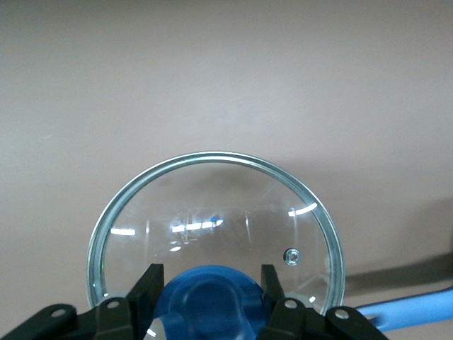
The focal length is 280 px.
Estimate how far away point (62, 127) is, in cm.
36.8
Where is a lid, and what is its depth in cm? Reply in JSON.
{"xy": [228, 209], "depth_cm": 37.0}
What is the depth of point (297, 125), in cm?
35.5
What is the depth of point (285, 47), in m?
0.346
